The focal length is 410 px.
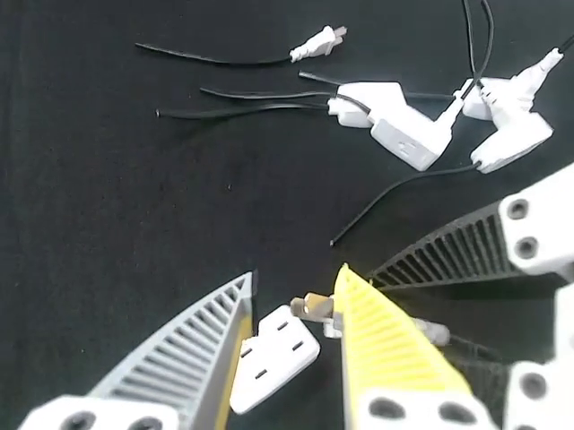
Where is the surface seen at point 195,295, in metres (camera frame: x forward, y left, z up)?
(0.233, 0.047, -0.048)

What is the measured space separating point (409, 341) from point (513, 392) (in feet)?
0.079

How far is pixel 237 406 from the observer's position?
0.199 metres

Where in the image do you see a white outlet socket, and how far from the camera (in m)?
[273, 353], 0.211 m

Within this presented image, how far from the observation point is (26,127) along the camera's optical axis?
0.917 feet

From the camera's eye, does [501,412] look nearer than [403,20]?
Yes

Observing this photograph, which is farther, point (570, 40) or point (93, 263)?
point (570, 40)

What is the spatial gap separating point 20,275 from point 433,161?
261 millimetres

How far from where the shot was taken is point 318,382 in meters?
0.217

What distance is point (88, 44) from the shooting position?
0.326 meters

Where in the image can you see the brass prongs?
[314,307]

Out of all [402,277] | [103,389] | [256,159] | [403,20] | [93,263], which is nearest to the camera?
[103,389]

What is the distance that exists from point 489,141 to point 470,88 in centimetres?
4.8

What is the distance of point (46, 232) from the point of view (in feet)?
0.798

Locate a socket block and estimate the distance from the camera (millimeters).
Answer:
(408, 141), 273 millimeters

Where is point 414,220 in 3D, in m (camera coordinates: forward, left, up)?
(0.275, -0.092, -0.007)

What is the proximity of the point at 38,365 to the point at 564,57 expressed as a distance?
0.490 meters

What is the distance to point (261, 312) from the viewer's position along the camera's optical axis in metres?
0.232

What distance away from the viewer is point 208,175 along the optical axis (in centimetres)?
27.6

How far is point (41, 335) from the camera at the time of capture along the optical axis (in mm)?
214
